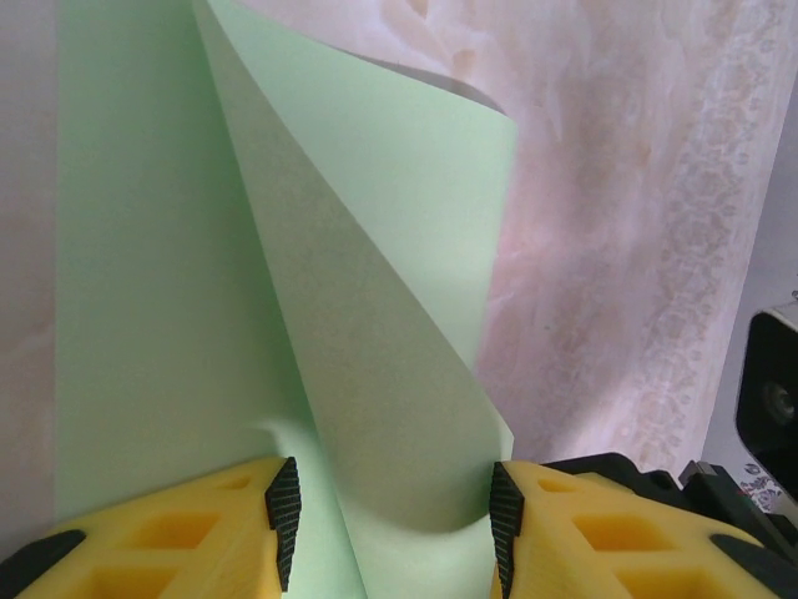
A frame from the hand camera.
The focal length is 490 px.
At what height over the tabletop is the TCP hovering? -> 18 mm
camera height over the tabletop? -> 72 mm
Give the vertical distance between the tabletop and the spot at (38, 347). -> 0 mm
